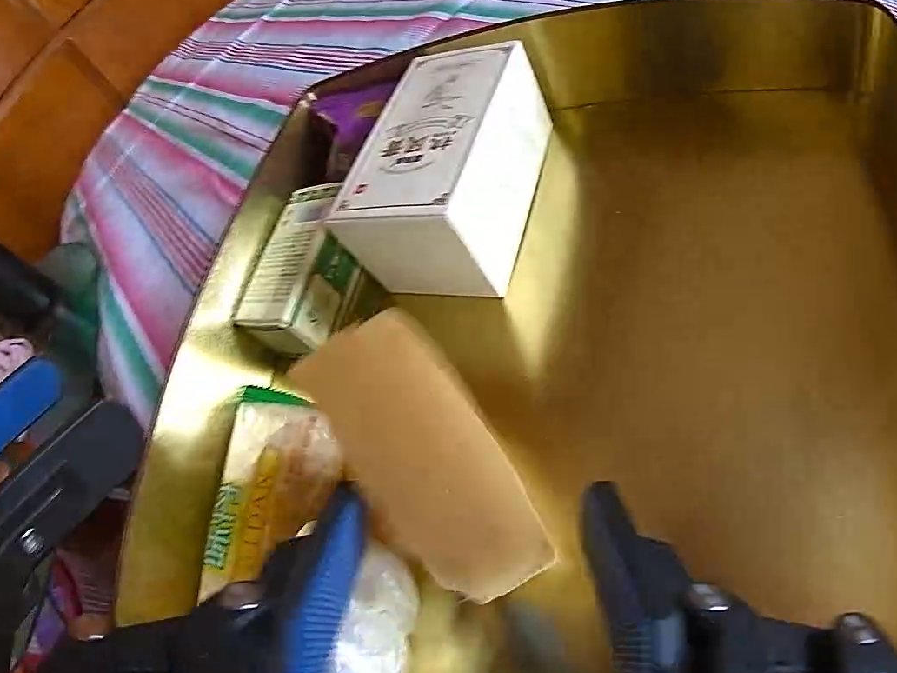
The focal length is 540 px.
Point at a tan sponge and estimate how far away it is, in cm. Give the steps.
Location: (422, 456)
Endpoints: (348, 328), (501, 595)
Size in pixels = sqrt((501 - 348)^2 + (595 - 328)^2) = 308 px
Physical size ≈ 8.1 cm
Depth = focal length * physical size / size in pixels = 540 * 8.1 / 308 = 14.2 cm
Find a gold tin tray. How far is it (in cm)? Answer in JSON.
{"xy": [815, 300], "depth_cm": 15.3}
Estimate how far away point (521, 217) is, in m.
0.204
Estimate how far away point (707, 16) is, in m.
0.171
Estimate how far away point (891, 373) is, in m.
0.132
